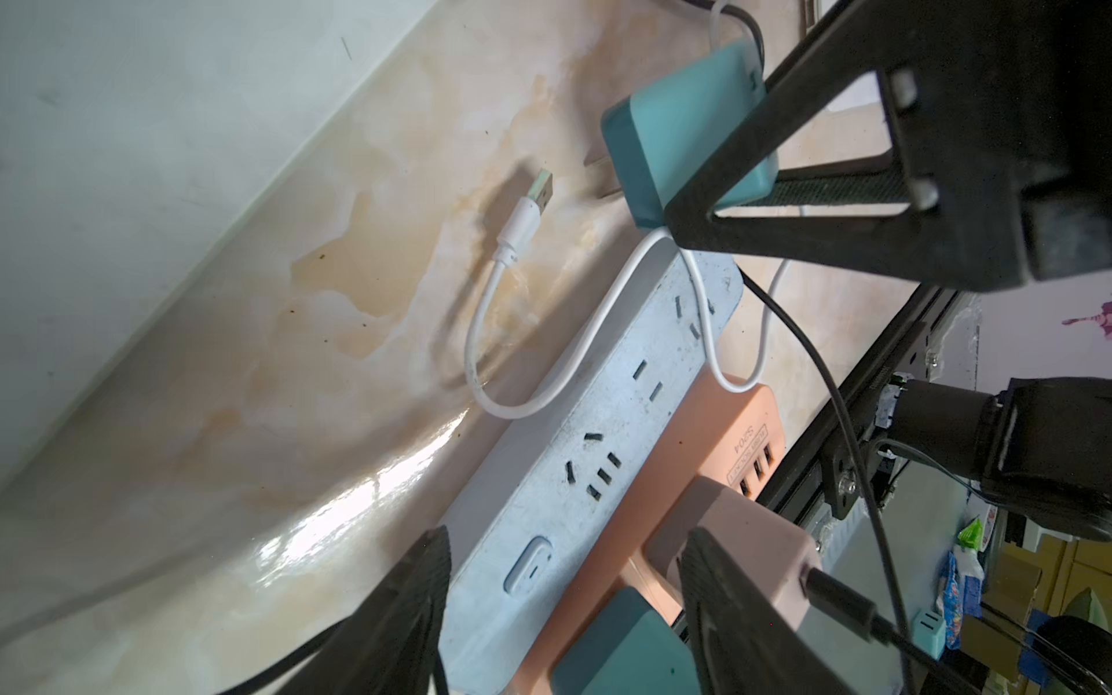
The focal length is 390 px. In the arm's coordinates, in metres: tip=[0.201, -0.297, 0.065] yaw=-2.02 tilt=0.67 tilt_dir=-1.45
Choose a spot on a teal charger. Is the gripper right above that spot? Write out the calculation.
Teal charger: pixel (666, 128)
Spot straight below the gripper: (509, 506)
Error right in the image ≈ 0.054 m
Error up in the image ≈ 0.108 m
Image right, in the arm's axes = (cos(yaw), sin(yaw)) = (cos(-2.02), sin(-2.02)) = (-0.434, -0.901)
Image up, in the arm's axes = (-sin(yaw), cos(yaw)) = (0.901, -0.434)
Move = error right * image right + error up * image up = 0.054 * (-0.434, -0.901) + 0.108 * (0.901, -0.434) = (0.074, -0.096) m
Goal = tip + move = (0.201, -0.297) + (0.074, -0.096) = (0.275, -0.393) m
Distance to move = sqrt(0.074^2 + (-0.096)^2) = 0.121 m
Lined up (within 0.02 m)? 0.121 >= 0.02, so no
